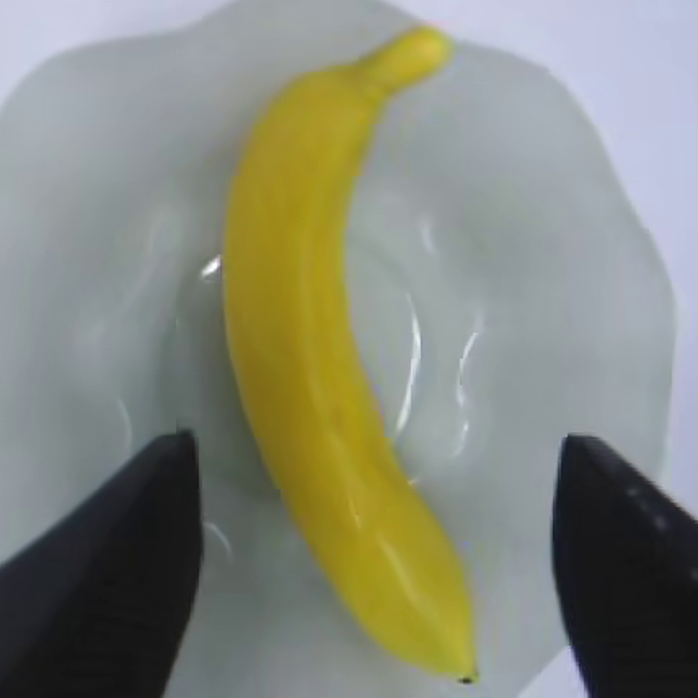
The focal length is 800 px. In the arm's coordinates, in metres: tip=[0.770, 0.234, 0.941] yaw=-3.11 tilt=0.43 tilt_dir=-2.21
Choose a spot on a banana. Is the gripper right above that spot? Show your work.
Banana: pixel (326, 356)
Spot straight below the gripper: (254, 380)
Error right in the image ≈ 0.021 m
Error up in the image ≈ 0.007 m
Image right, in the arm's axes = (cos(yaw), sin(yaw)) = (cos(-3.11), sin(-3.11)) = (-1.000, -0.032)
Image up, in the arm's axes = (-sin(yaw), cos(yaw)) = (0.032, -1.000)
Move = error right × image right + error up × image up = 0.021 × (-1.000, -0.032) + 0.007 × (0.032, -1.000) = (-0.021, -0.008) m
Target = tip + move = (0.770, 0.234) + (-0.021, -0.008) = (0.749, 0.226) m
Distance to move = √((-0.021)² + (-0.008)²) = 0.022 m
Lined up (within 0.02 m)? 0.022 ≥ 0.02, so no
